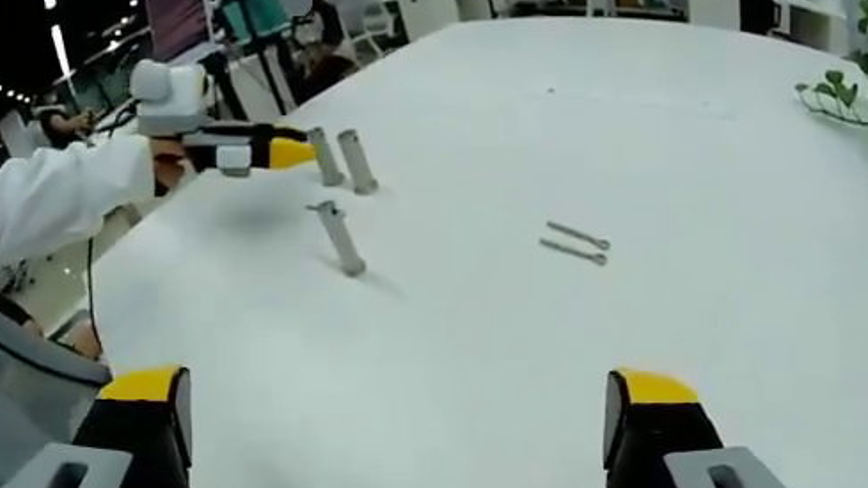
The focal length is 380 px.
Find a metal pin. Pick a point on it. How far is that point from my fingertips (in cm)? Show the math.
Where the fingertips would meet: pixel (391, 383), depth ≈ 12.5 cm
Metal pin: pixel (350, 146), depth ≈ 35.2 cm
Forward = object depth - fingertip depth = 35.2 - 12.5 = 22.7 cm
Right of the fingertips ≈ -3.1 cm
Down from the fingertips ≈ -12.2 cm
Total distance = √(forward² + right² + down²) = √(22.7² + (-3.1)² + (-12.2)²) = 26.0 cm
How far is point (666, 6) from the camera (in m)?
2.775
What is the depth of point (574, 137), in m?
0.353
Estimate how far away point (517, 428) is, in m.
0.156
